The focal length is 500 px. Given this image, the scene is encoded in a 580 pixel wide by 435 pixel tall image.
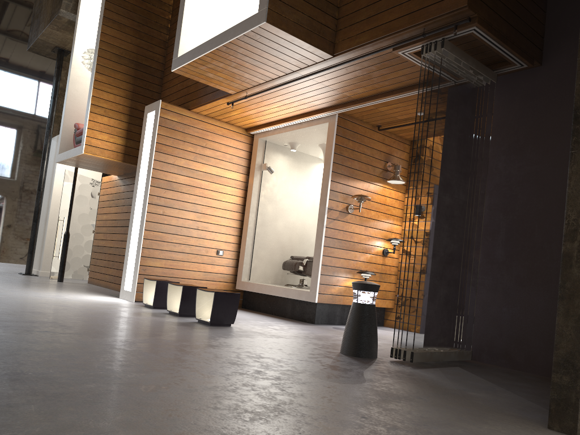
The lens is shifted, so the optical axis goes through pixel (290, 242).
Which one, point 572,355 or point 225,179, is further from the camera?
point 225,179

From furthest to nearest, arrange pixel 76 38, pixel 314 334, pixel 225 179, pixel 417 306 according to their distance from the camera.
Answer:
pixel 76 38 → pixel 225 179 → pixel 314 334 → pixel 417 306

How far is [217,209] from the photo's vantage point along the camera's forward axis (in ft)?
27.3

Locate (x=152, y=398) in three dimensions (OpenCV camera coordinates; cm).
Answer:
(-67, 76, 245)

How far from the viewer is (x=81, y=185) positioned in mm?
11074

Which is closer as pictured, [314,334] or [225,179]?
[314,334]

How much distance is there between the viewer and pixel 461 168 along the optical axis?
15.9 ft

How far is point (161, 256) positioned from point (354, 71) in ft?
13.1

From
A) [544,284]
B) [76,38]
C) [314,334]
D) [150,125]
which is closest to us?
[544,284]

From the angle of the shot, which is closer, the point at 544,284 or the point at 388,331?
the point at 544,284

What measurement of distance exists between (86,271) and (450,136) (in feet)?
30.7

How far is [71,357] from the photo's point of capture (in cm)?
316

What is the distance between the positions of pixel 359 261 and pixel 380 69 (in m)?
2.94

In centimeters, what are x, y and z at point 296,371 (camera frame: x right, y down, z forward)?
(5, 91, 354)

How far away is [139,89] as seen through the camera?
8623 millimetres

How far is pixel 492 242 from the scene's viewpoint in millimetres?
5252

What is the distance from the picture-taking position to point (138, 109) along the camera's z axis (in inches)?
340

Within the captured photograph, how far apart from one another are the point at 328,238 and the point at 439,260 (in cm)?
261

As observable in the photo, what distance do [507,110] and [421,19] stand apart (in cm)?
148

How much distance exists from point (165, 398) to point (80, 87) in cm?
852

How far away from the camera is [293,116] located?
7655 mm

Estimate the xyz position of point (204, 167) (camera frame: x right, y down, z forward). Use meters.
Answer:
(-1.38, -1.21, 8.14)

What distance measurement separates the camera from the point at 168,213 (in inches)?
305
